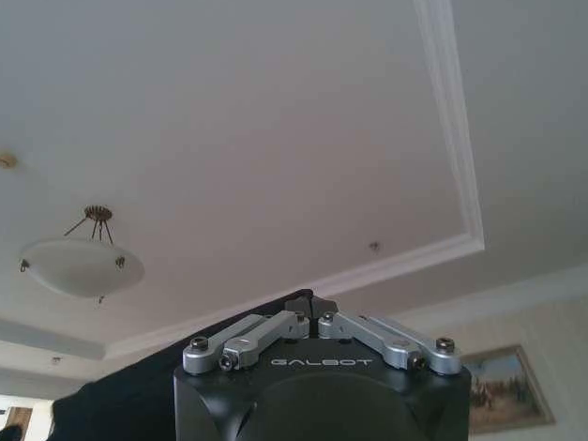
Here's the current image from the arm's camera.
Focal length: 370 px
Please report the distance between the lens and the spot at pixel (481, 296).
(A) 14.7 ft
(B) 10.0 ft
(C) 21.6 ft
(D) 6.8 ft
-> (B)
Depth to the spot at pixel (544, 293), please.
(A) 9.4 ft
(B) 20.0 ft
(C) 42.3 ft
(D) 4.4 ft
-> (A)
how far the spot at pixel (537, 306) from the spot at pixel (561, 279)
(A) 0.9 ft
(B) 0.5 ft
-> (A)
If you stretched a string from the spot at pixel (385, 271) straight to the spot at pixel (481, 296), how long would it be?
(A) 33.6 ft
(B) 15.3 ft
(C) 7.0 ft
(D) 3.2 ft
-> (D)
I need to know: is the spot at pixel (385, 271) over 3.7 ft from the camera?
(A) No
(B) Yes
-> (B)
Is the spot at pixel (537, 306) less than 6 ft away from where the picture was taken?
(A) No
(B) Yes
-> (A)
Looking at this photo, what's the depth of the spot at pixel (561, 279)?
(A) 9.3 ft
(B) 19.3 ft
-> (A)
